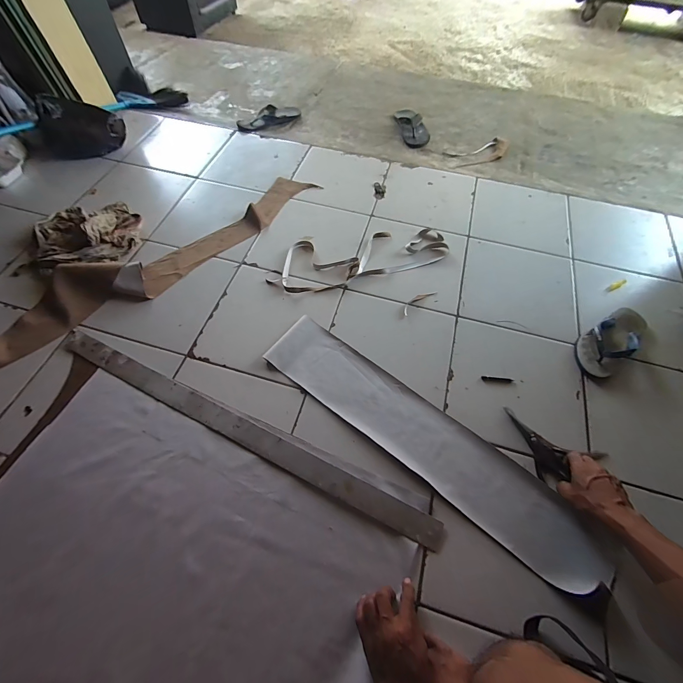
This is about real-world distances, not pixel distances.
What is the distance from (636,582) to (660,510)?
7.39 inches

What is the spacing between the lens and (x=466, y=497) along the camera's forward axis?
1.959ft

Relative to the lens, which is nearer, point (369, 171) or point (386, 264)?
point (386, 264)

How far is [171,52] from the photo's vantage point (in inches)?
60.12

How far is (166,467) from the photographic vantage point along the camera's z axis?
2.019 ft

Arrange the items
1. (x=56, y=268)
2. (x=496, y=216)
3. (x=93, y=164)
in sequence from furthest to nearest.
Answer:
1. (x=93, y=164)
2. (x=496, y=216)
3. (x=56, y=268)

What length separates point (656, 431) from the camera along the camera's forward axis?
26.05 inches

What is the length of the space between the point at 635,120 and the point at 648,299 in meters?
1.080

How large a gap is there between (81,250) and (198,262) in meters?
0.295

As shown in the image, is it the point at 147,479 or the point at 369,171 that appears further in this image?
the point at 369,171

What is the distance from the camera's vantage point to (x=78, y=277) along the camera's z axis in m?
0.784

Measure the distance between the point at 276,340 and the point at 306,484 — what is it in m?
0.330

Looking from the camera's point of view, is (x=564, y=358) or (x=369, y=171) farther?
(x=369, y=171)

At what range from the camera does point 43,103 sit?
96.4cm

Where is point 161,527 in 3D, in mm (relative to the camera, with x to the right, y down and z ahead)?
(-322, 333, 561)

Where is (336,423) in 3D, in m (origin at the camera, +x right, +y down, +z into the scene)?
(-0.011, 0.175, 0.668)

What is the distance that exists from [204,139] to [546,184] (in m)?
1.268

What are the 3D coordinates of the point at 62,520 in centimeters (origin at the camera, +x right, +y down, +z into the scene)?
(-49.0, 31.3, 55.0)

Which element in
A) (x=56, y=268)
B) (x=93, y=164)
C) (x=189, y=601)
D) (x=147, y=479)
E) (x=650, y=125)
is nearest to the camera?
(x=189, y=601)

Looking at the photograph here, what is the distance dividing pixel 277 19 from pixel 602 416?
2.854 meters

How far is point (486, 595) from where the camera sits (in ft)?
1.705

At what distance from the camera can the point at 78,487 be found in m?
0.578

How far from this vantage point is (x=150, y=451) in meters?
0.629
